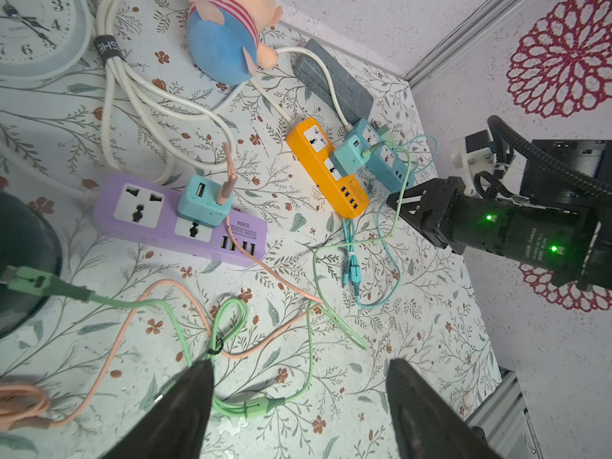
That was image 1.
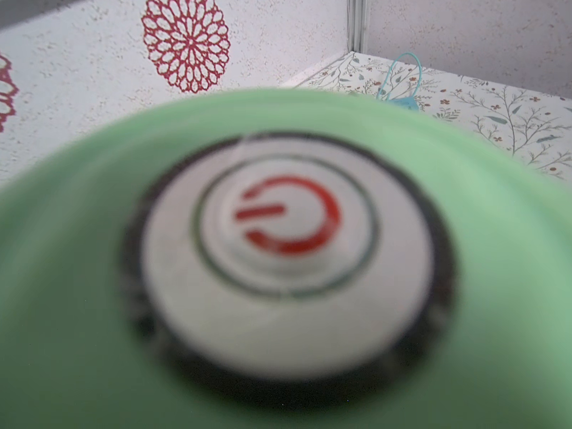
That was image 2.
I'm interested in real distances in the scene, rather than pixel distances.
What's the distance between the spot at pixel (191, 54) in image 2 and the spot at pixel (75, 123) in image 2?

23.0 centimetres

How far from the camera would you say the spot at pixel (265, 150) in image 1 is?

35.8 centimetres

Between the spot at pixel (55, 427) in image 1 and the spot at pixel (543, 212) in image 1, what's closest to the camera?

the spot at pixel (55, 427) in image 1

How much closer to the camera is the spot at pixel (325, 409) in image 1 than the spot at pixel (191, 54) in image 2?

14.5 centimetres

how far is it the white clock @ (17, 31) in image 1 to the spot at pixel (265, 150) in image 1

23.4 centimetres

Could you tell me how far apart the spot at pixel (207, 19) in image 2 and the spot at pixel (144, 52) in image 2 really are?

13.0 centimetres

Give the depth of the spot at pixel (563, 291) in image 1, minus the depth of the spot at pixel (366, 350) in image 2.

39.4 centimetres

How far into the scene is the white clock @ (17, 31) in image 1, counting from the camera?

19.2 centimetres

